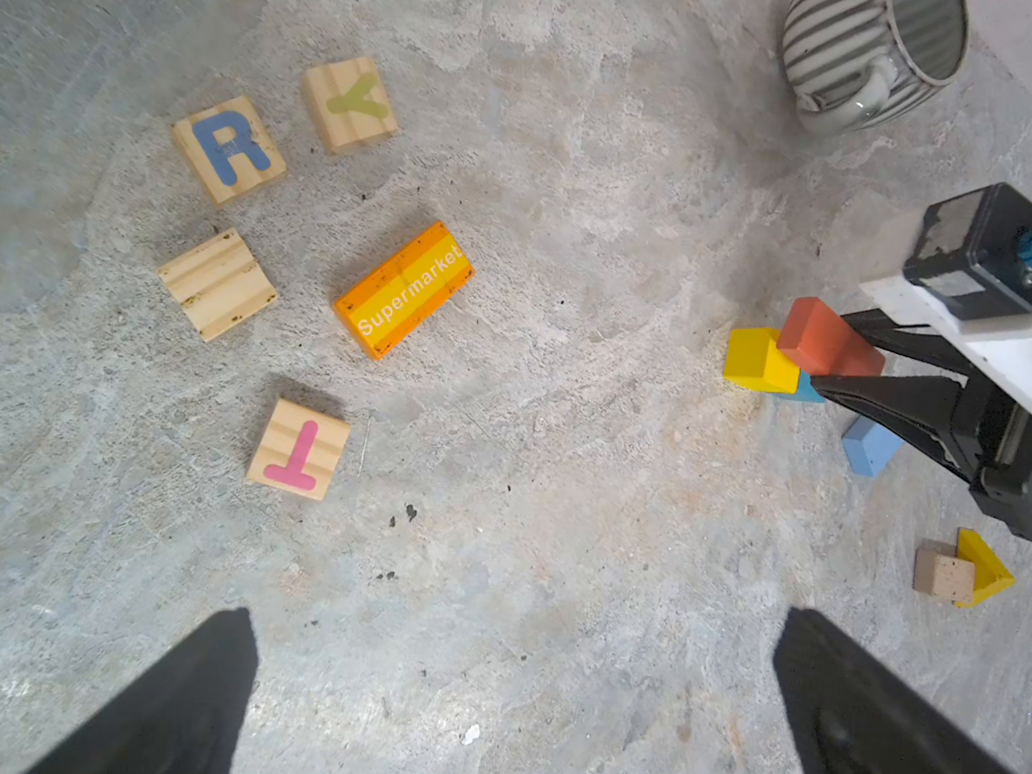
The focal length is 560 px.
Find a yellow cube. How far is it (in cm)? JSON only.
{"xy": [760, 368], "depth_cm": 32.5}
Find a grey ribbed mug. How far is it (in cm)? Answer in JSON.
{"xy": [873, 42], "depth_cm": 32.4}
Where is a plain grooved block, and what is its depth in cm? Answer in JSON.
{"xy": [218, 284], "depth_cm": 20.8}
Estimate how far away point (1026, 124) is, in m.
0.561
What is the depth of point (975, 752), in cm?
6.4
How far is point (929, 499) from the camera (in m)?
0.454
